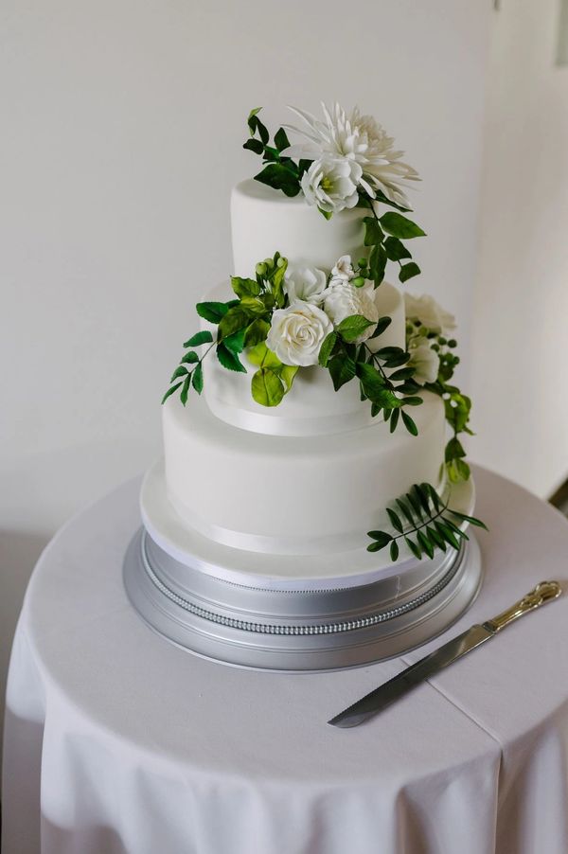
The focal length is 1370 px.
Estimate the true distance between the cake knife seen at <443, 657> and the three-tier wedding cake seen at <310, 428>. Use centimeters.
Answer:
Between the cake knife seen at <443, 657> and the three-tier wedding cake seen at <310, 428>, the distance is 26.1 centimeters.
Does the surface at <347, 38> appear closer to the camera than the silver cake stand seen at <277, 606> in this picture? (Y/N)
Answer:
N.
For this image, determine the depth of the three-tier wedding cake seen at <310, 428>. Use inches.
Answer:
The z-distance from the camera to the three-tier wedding cake seen at <310, 428> is 53.7 inches.
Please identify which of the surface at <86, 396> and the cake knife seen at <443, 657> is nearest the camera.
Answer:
Looking at the surface at <86, 396> and the cake knife seen at <443, 657>, the camera sits closer to the cake knife seen at <443, 657>.
